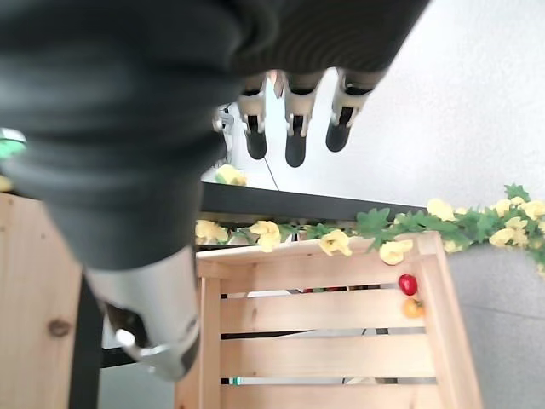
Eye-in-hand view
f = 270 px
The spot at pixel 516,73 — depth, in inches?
25.4 in
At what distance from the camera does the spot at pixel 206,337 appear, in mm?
434 mm
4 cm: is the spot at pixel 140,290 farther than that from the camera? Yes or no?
yes
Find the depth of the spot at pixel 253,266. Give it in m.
0.513 m
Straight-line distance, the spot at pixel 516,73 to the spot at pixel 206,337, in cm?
92.1 cm
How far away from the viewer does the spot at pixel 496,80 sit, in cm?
67.8 cm
